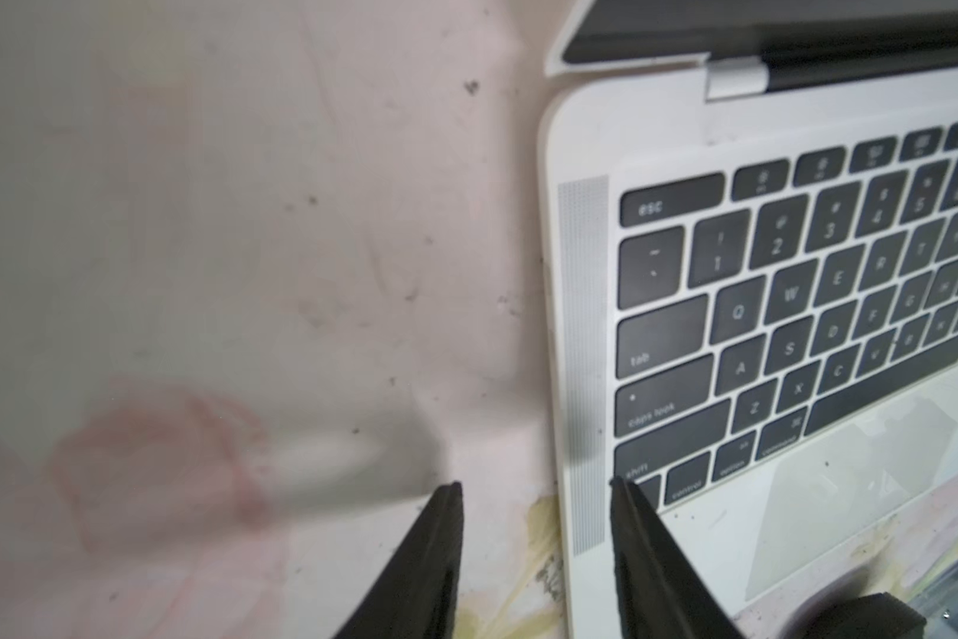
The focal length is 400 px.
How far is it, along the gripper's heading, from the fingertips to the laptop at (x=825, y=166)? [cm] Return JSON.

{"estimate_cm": 3.1}

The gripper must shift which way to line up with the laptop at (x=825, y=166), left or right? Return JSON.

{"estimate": "right"}

